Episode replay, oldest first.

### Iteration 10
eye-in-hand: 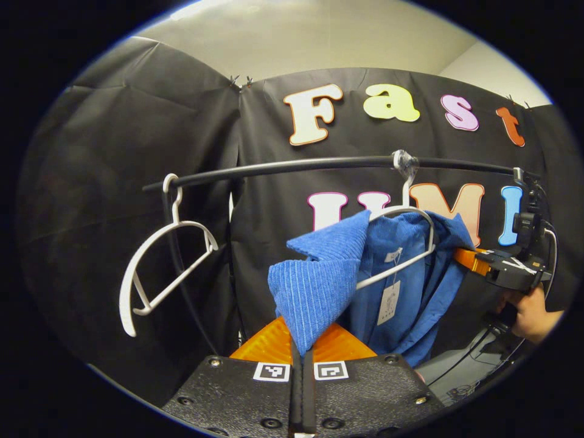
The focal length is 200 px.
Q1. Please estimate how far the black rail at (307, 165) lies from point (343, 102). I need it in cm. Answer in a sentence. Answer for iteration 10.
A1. The straight-line distance between the black rail at (307, 165) and point (343, 102) is 64.5 cm.


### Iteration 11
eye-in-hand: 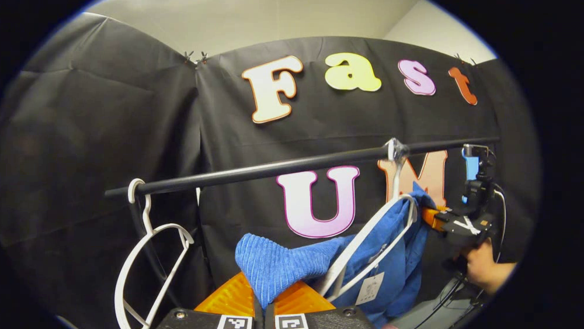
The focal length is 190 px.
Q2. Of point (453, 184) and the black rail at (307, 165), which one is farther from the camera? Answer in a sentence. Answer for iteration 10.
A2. Looking at the black rail at (307, 165) and point (453, 184), the one further back is point (453, 184).

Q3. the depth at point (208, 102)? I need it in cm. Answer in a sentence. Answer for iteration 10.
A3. Relative to the camera, point (208, 102) sits at a depth of 59.6 cm.

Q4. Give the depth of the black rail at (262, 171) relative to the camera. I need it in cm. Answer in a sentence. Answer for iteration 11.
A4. The black rail at (262, 171) is at a depth of 20.0 cm.

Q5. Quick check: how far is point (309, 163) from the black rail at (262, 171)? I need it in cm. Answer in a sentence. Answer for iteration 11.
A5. The direct distance between point (309, 163) and the black rail at (262, 171) works out to 5.2 cm.

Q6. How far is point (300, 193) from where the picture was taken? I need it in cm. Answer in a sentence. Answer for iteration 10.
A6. The depth of point (300, 193) is 75.3 cm.

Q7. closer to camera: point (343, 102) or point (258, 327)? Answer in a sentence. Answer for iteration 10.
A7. Weighing point (343, 102) against point (258, 327) for camera distance, the nearer is point (343, 102).

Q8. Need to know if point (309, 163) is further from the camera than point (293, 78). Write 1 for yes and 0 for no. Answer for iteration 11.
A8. 0

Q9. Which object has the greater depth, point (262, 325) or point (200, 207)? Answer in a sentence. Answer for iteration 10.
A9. Seen from the camera, of point (262, 325) and point (200, 207) the further one is point (262, 325).

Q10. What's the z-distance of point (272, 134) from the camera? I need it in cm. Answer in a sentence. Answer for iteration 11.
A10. Point (272, 134) sits 71.5 cm from the camera.

